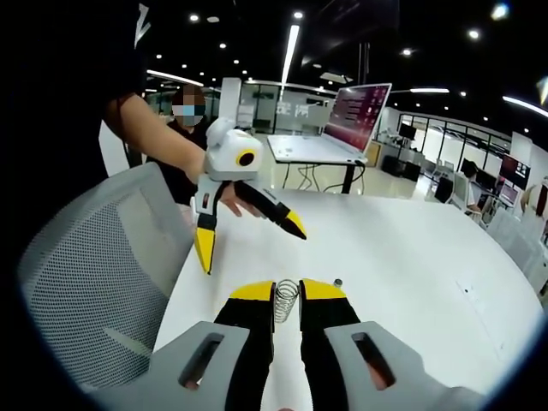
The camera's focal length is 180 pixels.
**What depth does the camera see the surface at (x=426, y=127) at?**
162.9 in.

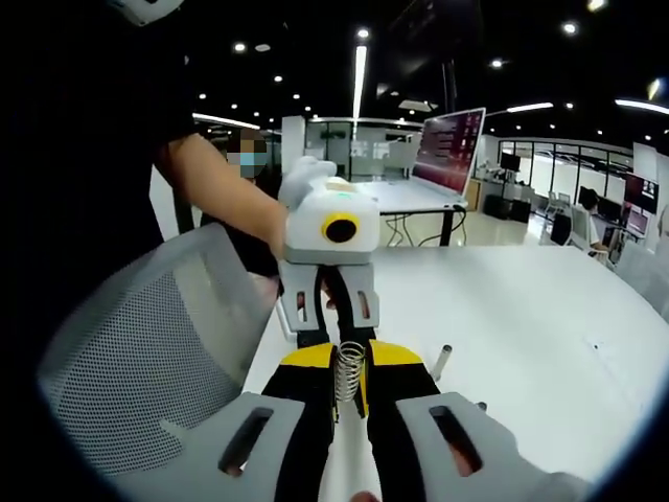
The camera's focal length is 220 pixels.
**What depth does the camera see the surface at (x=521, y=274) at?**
17.4 in.

